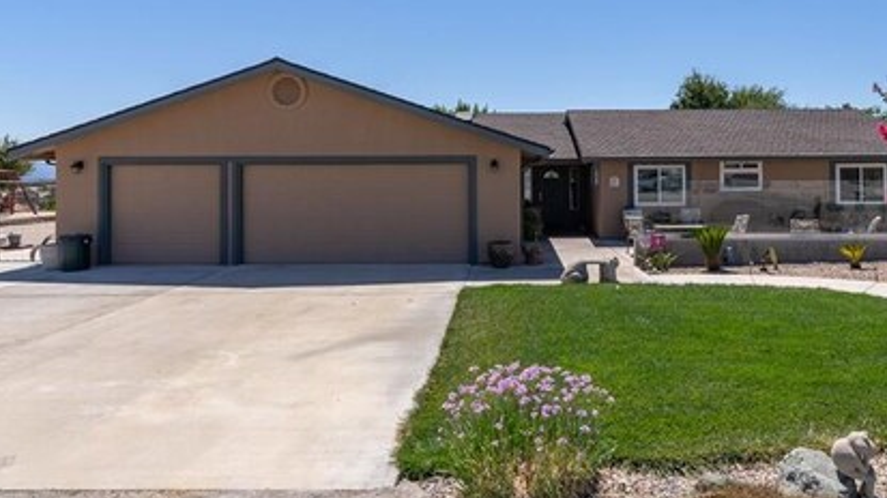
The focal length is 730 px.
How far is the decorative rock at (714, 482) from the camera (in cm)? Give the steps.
Edges: (694, 486), (733, 479)
Physical span ≈ 23.3 cm
Span in the image = √((733 − 694)² + (486 − 479)²) = 40 px
Distance = focal length × physical span ÷ span in the image = 730 × 23.3 ÷ 40 = 425.2 cm
